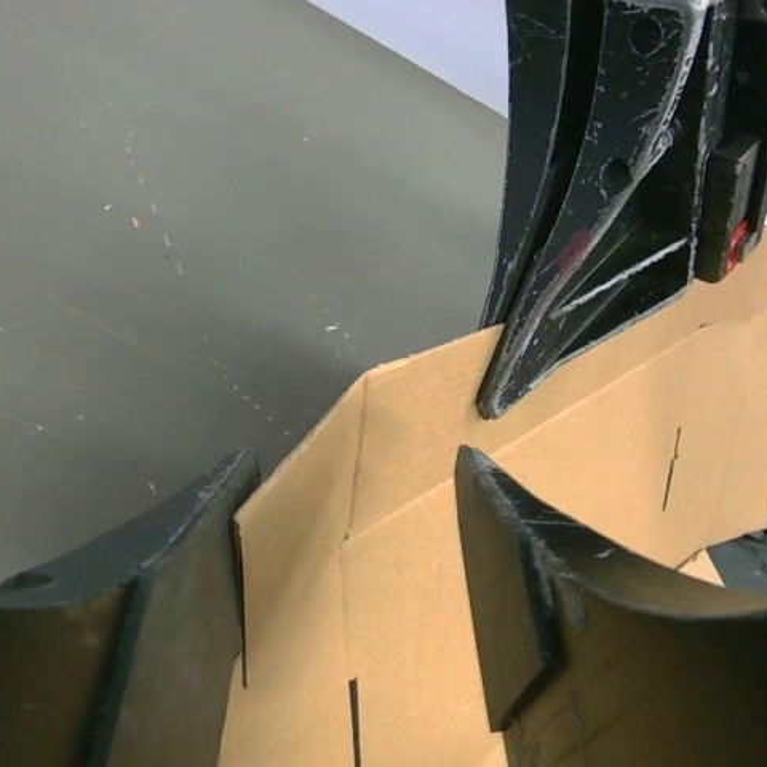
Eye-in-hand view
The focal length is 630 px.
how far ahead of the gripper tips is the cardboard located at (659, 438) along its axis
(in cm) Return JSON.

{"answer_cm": 10.7}

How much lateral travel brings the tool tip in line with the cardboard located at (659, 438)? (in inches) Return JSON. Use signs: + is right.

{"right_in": 6.2}

